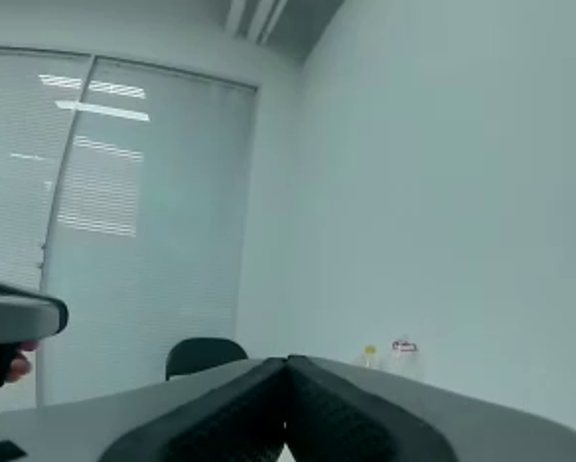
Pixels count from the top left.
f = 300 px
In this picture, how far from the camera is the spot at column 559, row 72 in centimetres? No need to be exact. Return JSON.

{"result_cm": 40}

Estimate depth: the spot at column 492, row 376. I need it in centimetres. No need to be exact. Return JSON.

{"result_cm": 51}

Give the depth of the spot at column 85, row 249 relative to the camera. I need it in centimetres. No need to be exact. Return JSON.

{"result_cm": 152}

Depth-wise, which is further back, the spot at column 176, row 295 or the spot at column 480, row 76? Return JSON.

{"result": "spot at column 176, row 295"}

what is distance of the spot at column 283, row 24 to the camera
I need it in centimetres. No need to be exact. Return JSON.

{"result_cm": 203}

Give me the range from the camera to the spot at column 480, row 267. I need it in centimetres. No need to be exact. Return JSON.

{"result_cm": 58}

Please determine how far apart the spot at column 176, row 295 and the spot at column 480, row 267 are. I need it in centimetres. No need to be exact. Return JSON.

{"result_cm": 154}

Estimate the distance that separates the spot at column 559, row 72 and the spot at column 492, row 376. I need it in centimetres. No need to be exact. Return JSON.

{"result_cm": 62}

